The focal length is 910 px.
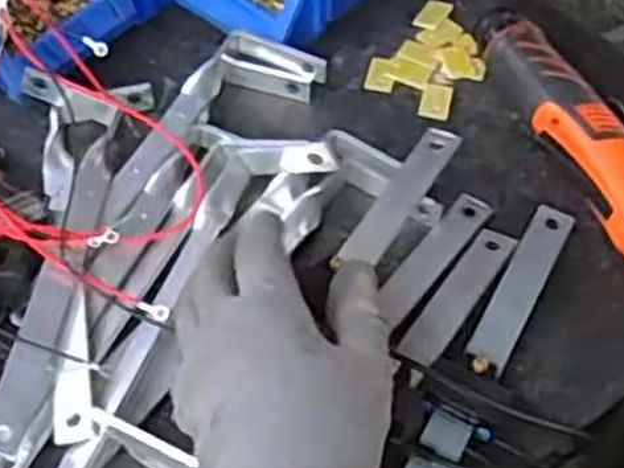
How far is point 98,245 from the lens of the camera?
1.713 ft

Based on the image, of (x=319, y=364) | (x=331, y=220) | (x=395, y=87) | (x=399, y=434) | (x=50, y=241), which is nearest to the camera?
(x=319, y=364)

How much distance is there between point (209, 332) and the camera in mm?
400

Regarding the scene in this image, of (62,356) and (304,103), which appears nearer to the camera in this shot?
(62,356)

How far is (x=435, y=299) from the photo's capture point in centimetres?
51.1

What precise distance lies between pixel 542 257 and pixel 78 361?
0.27m

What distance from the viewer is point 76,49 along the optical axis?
59.2 centimetres

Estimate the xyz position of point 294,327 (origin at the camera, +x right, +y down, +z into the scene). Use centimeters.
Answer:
(-0.8, 3.8, 37.7)

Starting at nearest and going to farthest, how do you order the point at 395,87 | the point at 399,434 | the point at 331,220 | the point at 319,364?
the point at 319,364 → the point at 399,434 → the point at 331,220 → the point at 395,87

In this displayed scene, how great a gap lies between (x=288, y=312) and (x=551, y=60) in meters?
0.30

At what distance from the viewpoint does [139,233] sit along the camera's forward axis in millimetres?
541

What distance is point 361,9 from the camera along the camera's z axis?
674 millimetres

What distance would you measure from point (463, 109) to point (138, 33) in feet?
0.78

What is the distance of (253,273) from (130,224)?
171mm

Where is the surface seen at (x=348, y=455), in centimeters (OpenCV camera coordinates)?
(1.3, 8.5, 36.0)

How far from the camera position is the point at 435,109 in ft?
2.03

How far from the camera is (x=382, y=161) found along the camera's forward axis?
57.3cm

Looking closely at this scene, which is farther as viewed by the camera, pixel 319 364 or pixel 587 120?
pixel 587 120

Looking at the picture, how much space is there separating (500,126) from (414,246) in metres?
0.11

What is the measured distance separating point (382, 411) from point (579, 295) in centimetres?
20.3

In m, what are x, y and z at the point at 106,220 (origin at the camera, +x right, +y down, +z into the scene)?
(-0.127, -0.008, 0.553)

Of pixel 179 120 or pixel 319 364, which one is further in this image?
pixel 179 120

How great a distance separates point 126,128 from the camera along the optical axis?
603mm
